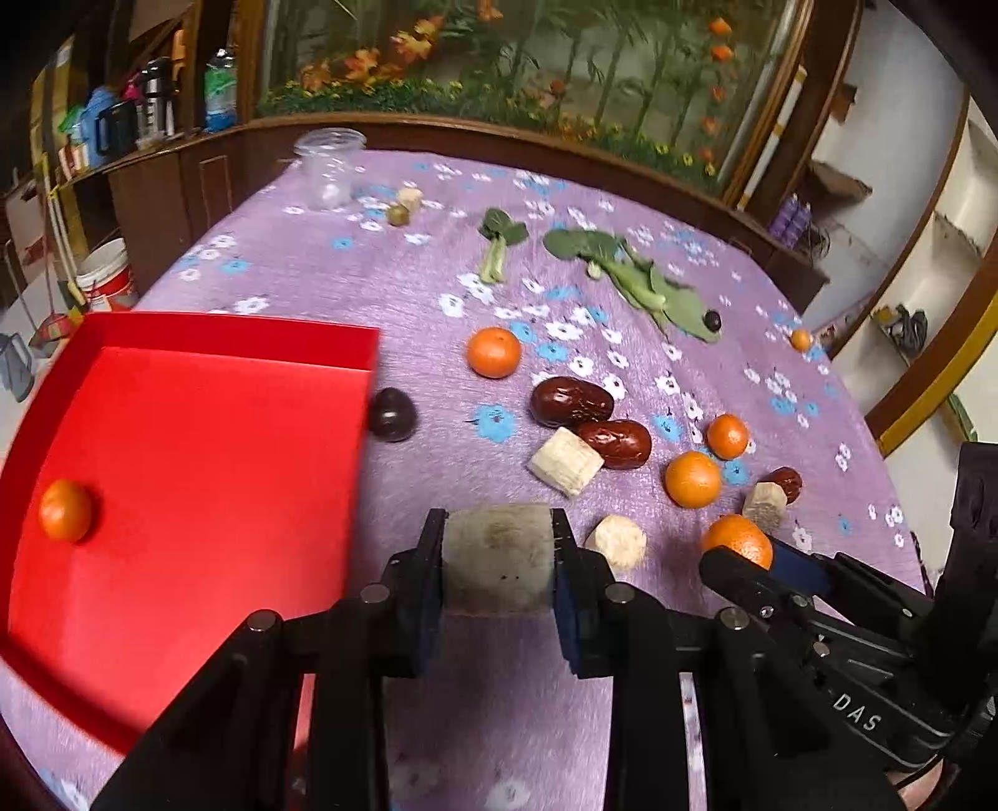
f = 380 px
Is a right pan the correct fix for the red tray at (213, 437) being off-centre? no
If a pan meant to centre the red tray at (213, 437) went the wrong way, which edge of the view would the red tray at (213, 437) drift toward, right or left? left
